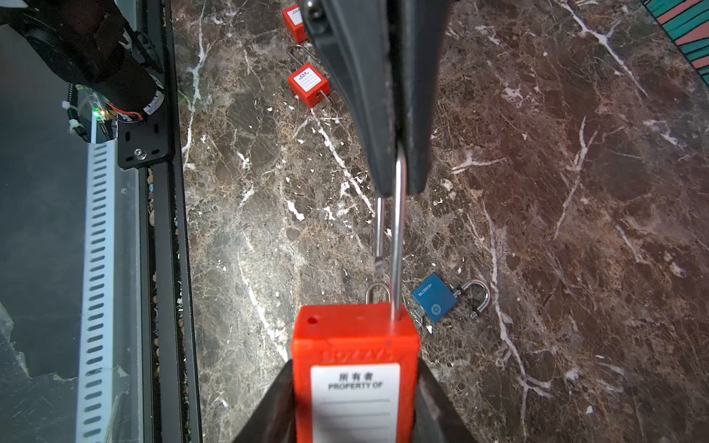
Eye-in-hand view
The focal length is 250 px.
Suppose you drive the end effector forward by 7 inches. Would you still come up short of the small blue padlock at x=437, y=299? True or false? false
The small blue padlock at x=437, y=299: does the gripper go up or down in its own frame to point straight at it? down
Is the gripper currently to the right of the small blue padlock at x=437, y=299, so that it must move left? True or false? false
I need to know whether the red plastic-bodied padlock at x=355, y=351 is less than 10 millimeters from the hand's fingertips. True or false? false
